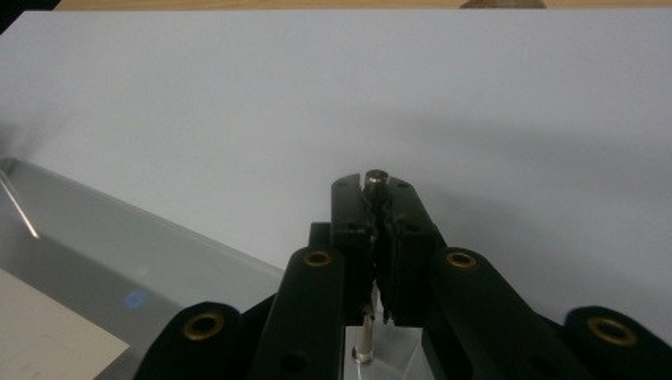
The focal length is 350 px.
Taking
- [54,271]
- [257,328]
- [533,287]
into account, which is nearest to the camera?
[257,328]

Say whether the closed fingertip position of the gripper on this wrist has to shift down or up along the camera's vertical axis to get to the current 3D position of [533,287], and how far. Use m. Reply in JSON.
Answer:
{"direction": "down", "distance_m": 0.027}

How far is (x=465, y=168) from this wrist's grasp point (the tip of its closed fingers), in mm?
57

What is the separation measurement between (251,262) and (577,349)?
12.9 centimetres

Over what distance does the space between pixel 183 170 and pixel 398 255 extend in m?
0.162

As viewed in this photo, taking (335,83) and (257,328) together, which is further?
(335,83)

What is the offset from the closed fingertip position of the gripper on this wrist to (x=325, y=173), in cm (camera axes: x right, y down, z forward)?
(-1.3, -1.4, 5.4)

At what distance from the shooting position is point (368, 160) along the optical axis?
0.161 meters

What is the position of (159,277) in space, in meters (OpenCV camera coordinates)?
(-0.089, 0.045, 0.173)

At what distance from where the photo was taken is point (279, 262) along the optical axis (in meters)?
0.152

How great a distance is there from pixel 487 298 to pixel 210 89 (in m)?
0.217

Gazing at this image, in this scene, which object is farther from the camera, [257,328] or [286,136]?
[286,136]

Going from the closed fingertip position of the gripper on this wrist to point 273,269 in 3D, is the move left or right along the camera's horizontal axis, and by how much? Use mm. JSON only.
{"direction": "left", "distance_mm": 36}

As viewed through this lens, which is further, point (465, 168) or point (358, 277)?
point (465, 168)

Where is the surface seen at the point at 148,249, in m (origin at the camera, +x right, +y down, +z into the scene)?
(-0.100, 0.032, 0.184)

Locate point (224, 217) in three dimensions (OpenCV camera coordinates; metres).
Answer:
(-0.057, 0.014, 0.175)

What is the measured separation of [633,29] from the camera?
5.72 inches

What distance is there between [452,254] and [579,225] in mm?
73

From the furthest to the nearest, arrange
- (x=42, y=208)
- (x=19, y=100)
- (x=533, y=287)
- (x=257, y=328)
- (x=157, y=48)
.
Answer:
(x=19, y=100) → (x=157, y=48) → (x=42, y=208) → (x=533, y=287) → (x=257, y=328)

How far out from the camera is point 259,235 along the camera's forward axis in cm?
16.4

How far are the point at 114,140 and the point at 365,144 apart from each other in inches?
7.27

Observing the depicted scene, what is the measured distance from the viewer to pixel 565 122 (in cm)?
13.8

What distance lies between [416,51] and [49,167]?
0.883 ft

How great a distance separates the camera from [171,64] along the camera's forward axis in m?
0.258

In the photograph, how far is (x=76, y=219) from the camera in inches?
8.49

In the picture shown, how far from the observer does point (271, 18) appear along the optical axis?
239 mm

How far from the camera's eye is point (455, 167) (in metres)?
0.145
